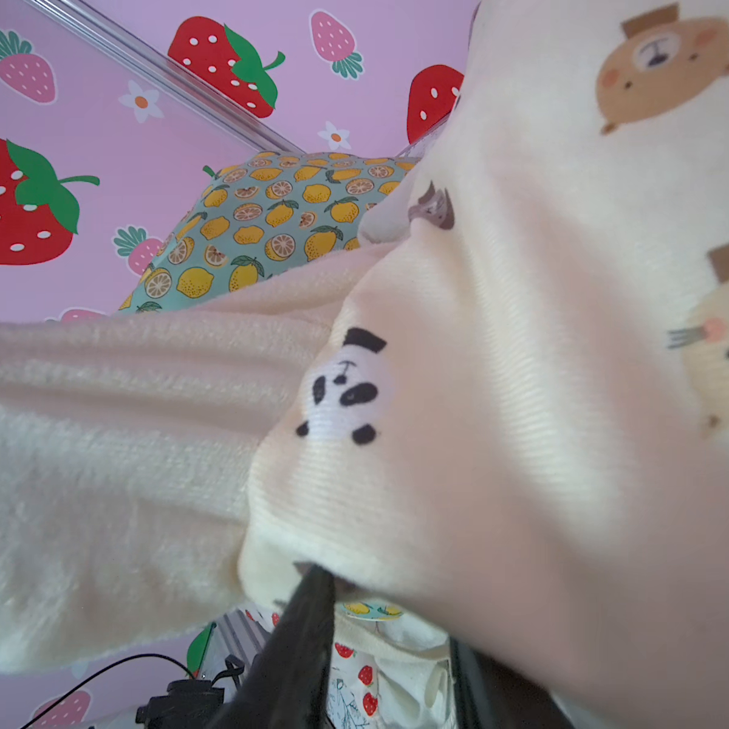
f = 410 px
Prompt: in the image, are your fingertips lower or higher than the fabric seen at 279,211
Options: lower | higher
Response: lower

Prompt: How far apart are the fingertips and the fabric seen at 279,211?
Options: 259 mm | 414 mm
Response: 259 mm

